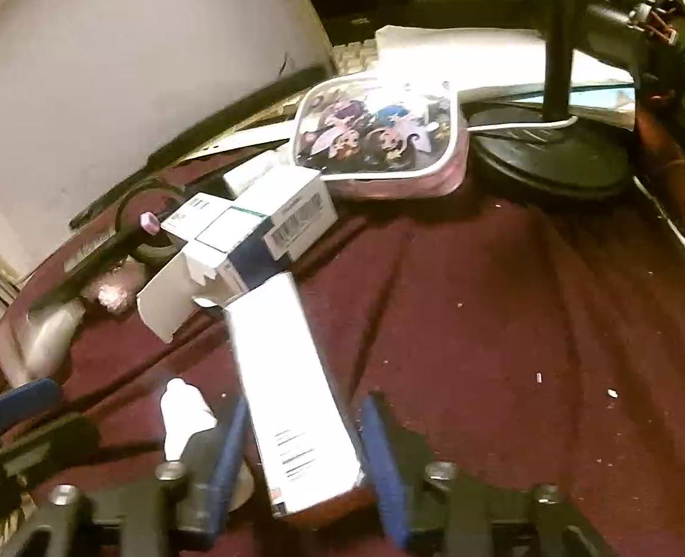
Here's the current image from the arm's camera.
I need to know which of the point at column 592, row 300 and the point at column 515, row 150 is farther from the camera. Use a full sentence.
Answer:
Out of the point at column 592, row 300 and the point at column 515, row 150, the one further from the camera is the point at column 515, row 150.
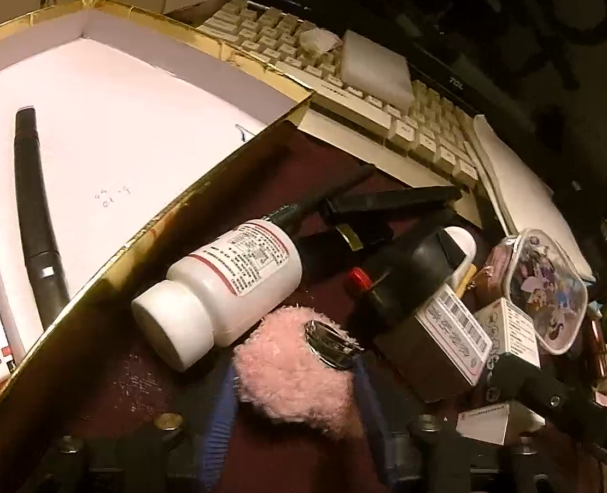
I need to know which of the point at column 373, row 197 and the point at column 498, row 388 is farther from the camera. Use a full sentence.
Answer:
Out of the point at column 373, row 197 and the point at column 498, row 388, the one further from the camera is the point at column 373, row 197.
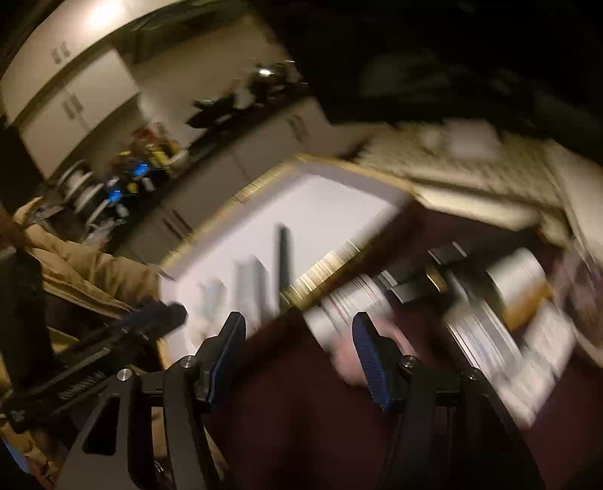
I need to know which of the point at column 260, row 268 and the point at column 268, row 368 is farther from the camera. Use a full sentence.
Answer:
Out of the point at column 260, row 268 and the point at column 268, row 368, the one further from the camera is the point at column 260, row 268.
